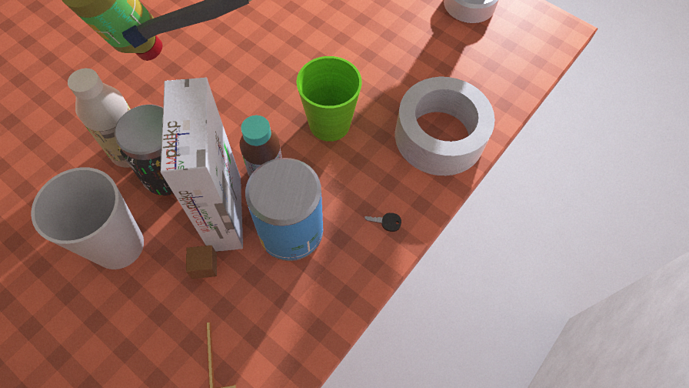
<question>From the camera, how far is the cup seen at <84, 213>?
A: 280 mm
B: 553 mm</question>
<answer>B: 553 mm</answer>
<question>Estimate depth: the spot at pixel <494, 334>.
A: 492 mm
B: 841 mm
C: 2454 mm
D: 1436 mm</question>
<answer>D: 1436 mm</answer>
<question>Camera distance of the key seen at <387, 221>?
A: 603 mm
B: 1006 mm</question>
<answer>A: 603 mm</answer>
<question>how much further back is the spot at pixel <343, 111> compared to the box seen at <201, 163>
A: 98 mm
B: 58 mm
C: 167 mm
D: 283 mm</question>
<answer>C: 167 mm</answer>
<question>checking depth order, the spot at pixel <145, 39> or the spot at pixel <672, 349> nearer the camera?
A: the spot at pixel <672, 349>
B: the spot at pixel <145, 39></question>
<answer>B: the spot at pixel <145, 39></answer>
